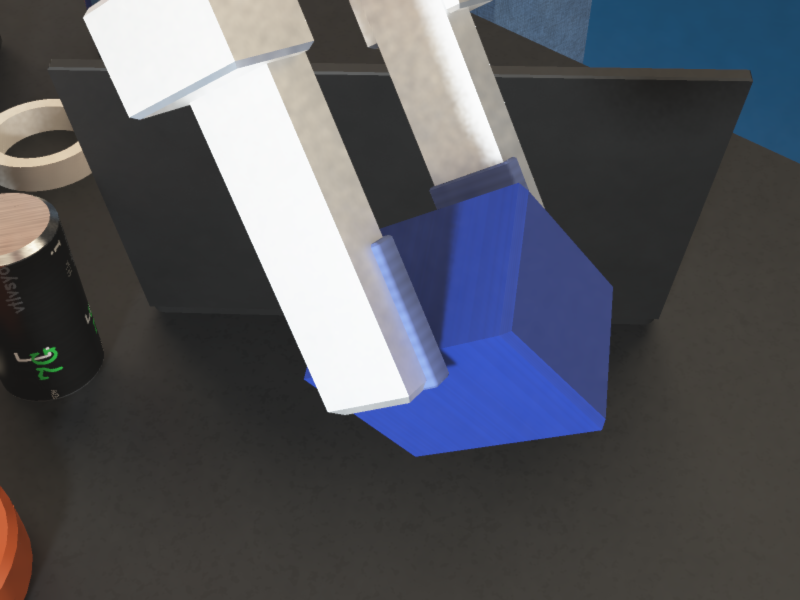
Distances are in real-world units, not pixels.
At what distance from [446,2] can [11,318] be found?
16.38 inches

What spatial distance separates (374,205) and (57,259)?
185 mm

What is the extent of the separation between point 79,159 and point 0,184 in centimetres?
6.9

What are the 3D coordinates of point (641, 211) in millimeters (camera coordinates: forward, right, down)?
(537, 140, -51)

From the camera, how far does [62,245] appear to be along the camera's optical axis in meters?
0.540

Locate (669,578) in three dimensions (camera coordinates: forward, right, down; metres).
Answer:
(0.501, 0.145, 0.150)

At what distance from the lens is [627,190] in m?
0.522

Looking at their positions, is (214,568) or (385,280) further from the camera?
(214,568)

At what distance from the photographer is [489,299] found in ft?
0.549

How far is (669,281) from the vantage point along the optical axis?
59.3 centimetres

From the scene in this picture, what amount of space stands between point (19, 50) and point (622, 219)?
656 millimetres

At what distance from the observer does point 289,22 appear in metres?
0.151

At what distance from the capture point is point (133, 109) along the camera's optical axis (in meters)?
0.152

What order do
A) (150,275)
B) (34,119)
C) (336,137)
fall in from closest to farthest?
(336,137) → (150,275) → (34,119)

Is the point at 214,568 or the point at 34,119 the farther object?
the point at 34,119

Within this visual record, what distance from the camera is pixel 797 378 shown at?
0.602 m

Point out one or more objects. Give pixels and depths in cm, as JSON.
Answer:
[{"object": "can", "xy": [42, 306], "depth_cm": 53.9}, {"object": "block", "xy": [502, 327], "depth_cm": 16.2}]

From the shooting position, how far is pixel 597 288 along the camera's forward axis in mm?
194
